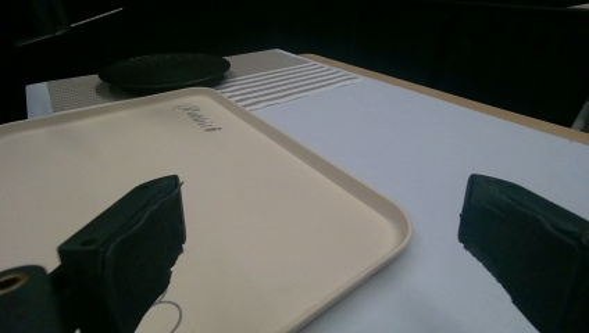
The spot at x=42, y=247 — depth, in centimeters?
~20.4 centimeters
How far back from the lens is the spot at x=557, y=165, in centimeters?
~30.8 centimeters
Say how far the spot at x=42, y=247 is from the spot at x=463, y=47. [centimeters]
~123.3 centimeters
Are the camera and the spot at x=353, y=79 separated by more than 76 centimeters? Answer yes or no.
no
